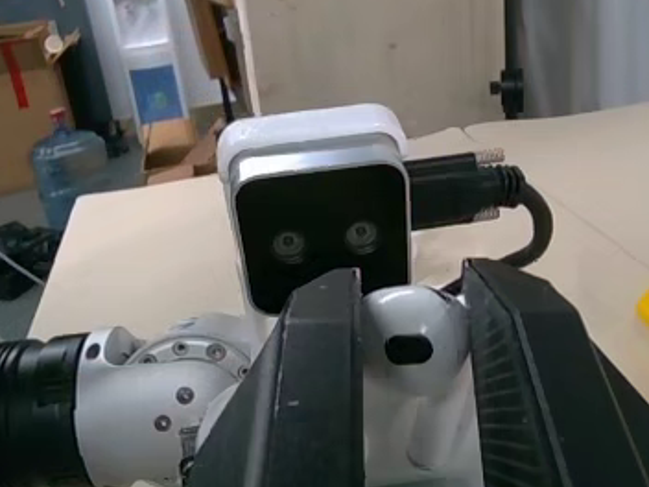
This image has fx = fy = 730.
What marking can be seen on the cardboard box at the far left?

It has a red stripe running down it.

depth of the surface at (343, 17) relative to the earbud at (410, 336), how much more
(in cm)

by 104.5 centimetres

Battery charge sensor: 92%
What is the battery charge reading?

92%

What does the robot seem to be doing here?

It seems to be gripping a white earbud, perhaps to move it or pass it to another robot arm.

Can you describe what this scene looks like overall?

Two black gripper fingers hold a white earbud above a pale tabletop. Just beyond them is a white and silver robot part fitted with a two-lens camera and a black cable. In the background there are cardboard boxes, a large blue water bottle and a pale panel.

